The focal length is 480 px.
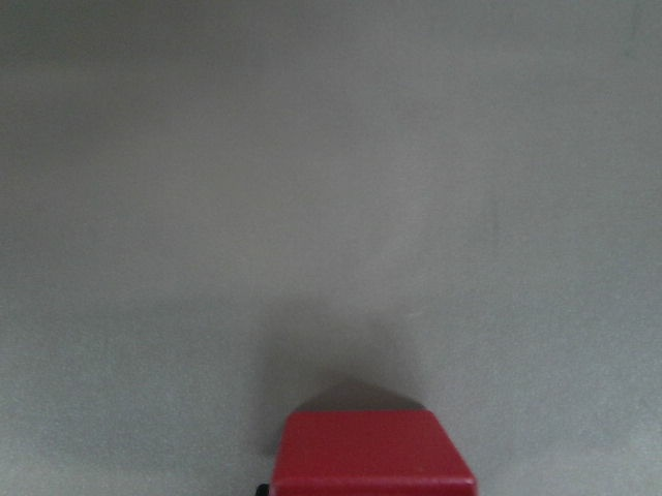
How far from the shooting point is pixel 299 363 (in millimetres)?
166

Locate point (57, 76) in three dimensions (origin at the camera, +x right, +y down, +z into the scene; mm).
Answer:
(-94, -60, 165)

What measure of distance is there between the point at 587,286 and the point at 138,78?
172mm

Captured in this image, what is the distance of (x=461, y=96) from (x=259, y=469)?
147 millimetres

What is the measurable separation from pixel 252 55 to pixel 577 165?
120 mm

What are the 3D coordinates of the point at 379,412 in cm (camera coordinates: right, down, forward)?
(1.6, 5.4, 16.0)

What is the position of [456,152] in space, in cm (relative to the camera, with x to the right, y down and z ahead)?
(4.4, -3.4, 16.8)

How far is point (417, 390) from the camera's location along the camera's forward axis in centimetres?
16.6

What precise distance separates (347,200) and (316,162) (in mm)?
17

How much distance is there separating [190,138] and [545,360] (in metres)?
0.14

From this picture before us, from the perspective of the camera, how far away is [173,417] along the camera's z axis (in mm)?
165

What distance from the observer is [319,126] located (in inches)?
6.57

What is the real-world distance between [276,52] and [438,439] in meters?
0.14

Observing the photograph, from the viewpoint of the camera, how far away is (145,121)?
6.52 inches

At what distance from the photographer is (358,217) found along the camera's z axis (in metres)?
0.17

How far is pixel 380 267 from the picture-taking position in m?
0.17

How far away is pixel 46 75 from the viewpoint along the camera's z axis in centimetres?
16.5

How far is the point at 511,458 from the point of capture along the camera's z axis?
6.57 inches
